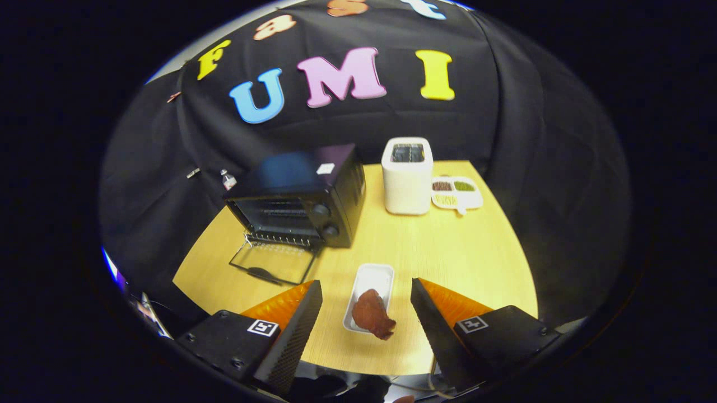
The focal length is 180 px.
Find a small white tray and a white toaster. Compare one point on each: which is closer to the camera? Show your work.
Small white tray: at (374, 278), depth ≈ 34.1 cm
White toaster: at (407, 174), depth ≈ 40.1 cm
Depths: 34.1 < 40.1
Closer: small white tray
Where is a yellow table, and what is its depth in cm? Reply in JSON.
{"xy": [448, 252], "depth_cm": 36.3}
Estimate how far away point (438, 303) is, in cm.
9.7
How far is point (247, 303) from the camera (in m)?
0.331
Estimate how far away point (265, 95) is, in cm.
63.4
